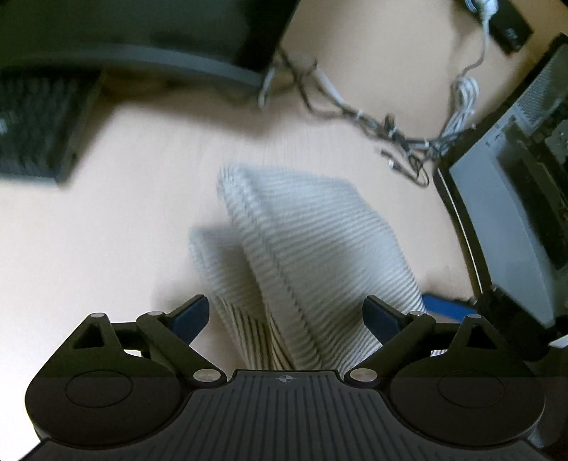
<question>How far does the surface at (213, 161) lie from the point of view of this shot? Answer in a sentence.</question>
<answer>The camera is 25.2 cm from the surface at (213, 161).</answer>
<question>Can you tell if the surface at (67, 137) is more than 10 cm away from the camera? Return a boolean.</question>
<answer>true</answer>
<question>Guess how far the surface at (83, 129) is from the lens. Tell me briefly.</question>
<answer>Around 20.2 cm.</answer>
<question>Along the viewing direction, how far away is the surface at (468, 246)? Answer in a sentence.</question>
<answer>The depth is 32.8 cm.</answer>
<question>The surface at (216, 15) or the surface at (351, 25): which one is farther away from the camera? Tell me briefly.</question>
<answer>Looks like the surface at (351, 25).</answer>
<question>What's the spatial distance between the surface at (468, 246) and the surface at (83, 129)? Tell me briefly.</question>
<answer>approx 51.1 cm</answer>
